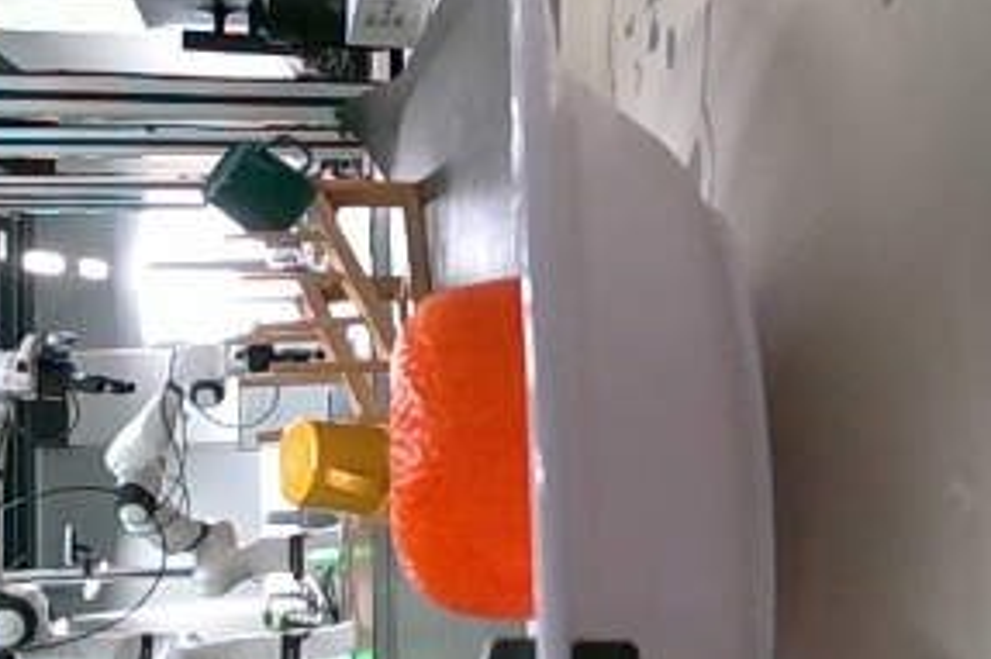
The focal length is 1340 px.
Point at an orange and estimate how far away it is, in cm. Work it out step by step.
Location: (460, 519)
Edges: (452, 289), (463, 613)
Apparent size = sqrt((463 - 452)**2 + (613 - 289)**2) = 324 px
Actual size ~ 5.5 cm
Distance from the camera = focal length * actual size / apparent size = 1340 * 5.5 / 324 = 22.7 cm
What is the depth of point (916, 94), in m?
0.19
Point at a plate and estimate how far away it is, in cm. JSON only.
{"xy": [647, 384], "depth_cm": 17.7}
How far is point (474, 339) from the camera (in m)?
0.23
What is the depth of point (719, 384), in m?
0.18
